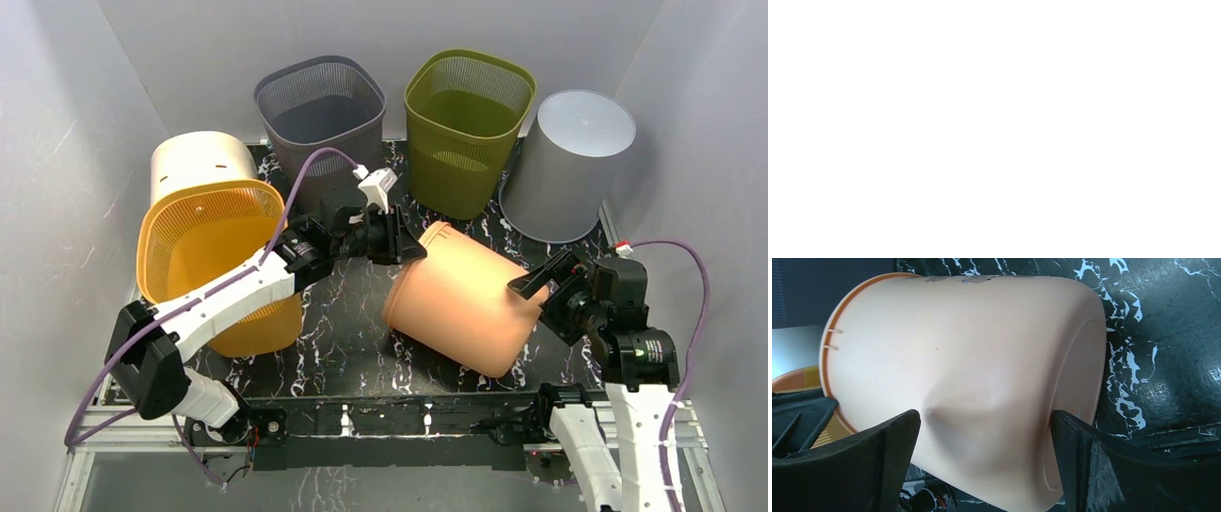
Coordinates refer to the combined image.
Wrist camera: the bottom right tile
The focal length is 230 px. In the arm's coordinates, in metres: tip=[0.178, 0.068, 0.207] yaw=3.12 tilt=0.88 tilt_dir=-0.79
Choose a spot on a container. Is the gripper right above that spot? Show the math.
Container: pixel (973, 353)
Going straight down, the gripper lands at: (984, 413)
Offset right in the image ≈ -0.017 m
Offset up in the image ≈ 0.037 m
Image right, in the arm's axes = (cos(yaw), sin(yaw)) = (cos(3.12), sin(3.12)) = (-1.000, 0.022)
Image up, in the arm's axes = (-sin(yaw), cos(yaw)) = (-0.022, -1.000)
Move = offset right × image right + offset up × image up = -0.017 × (-1.000, 0.022) + 0.037 × (-0.022, -1.000) = (0.016, -0.037) m
Goal = tip + move = (0.178, 0.068) + (0.016, -0.037) = (0.194, 0.031) m
Length of the move = √(0.016² + (-0.037)²) = 0.040 m
Lined up (within 0.02 m)? 0.040 ≥ 0.02, so no
